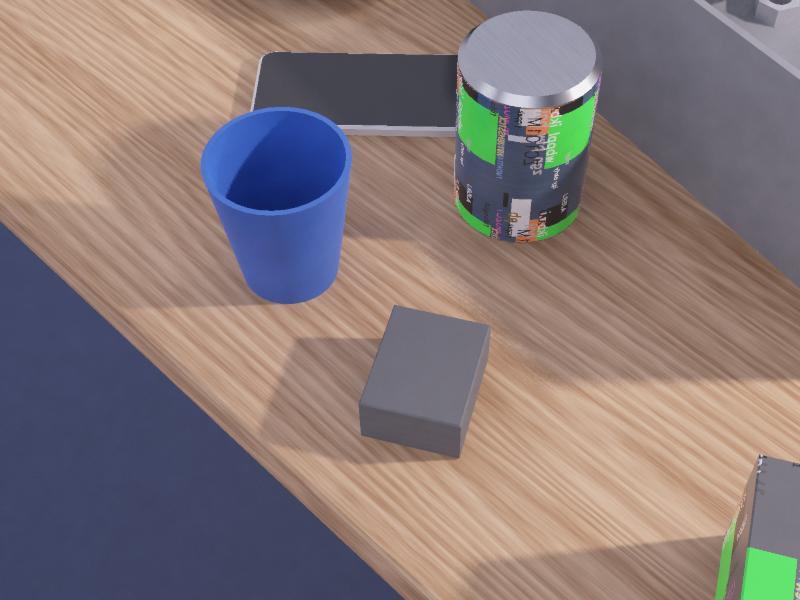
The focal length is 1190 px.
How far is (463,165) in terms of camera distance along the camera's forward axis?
2.113ft

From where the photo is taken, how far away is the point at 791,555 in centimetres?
46.9

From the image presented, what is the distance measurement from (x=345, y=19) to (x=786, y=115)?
1.046ft

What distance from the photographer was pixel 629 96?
0.697 metres

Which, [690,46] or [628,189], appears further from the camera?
[628,189]

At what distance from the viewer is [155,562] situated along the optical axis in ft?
4.581

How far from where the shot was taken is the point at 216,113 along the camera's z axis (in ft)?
2.422

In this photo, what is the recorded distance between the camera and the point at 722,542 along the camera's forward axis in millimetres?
555

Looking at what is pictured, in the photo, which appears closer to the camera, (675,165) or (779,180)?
(779,180)

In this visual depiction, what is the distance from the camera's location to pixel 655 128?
690 mm

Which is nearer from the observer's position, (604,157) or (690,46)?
(690,46)

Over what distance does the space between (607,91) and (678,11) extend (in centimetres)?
9.5

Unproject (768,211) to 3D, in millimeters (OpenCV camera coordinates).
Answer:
(198, -48, 639)

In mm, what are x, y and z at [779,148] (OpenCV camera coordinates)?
(194, -78, 608)

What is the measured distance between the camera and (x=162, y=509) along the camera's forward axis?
1439 mm

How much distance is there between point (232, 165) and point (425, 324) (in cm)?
13.3

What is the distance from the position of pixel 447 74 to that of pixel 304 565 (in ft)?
2.630

